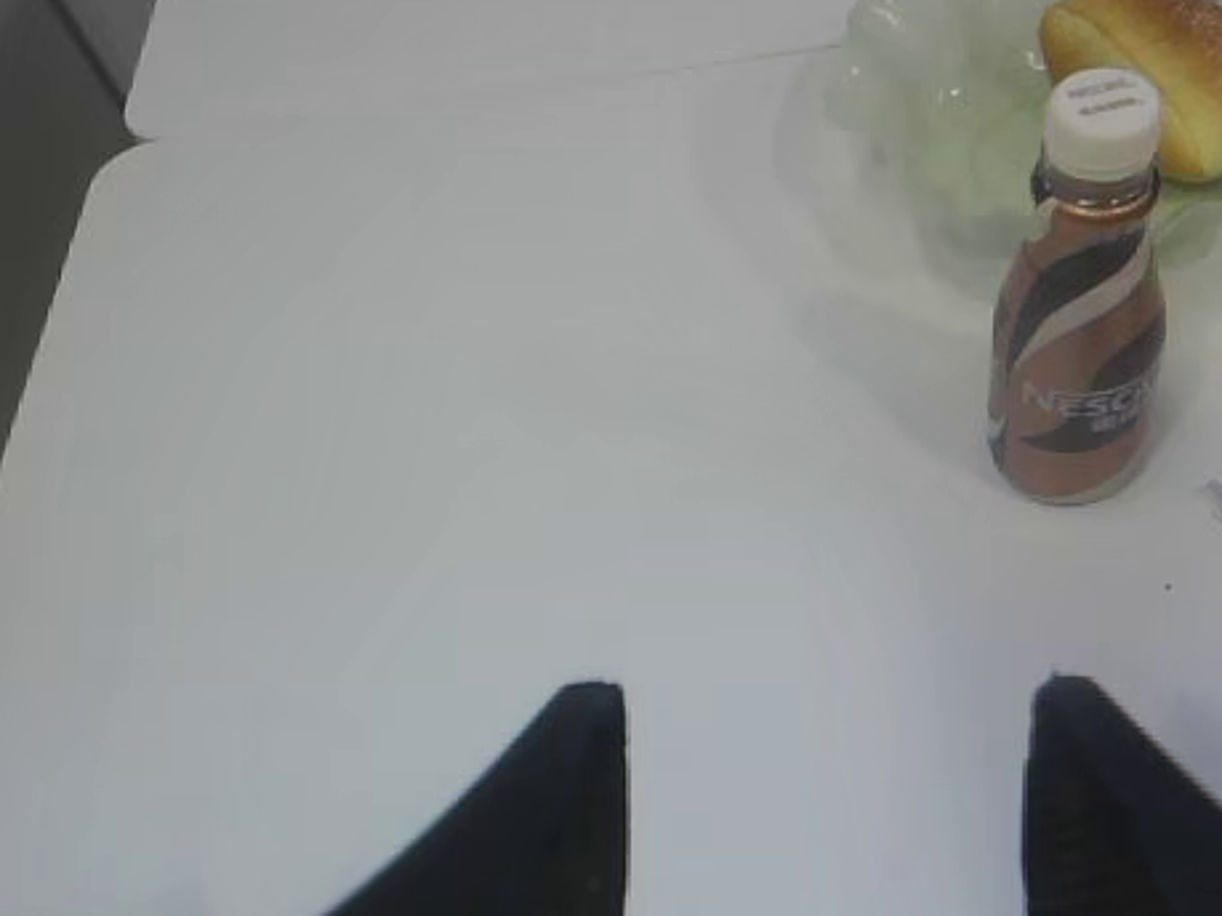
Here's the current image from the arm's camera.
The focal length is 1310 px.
<question>Find the true width of the coffee bottle. Reply in plain English.</question>
<answer>Something like 0.047 metres.</answer>
<question>How far does the coffee bottle seen at (1079, 312) sit from the bread seen at (1167, 33)? Reply in plain English.</question>
<answer>The distance is about 0.202 metres.</answer>
<question>Tell which is farther away: the bread or the coffee bottle. Reply in plain English.</question>
<answer>Probably the bread.</answer>
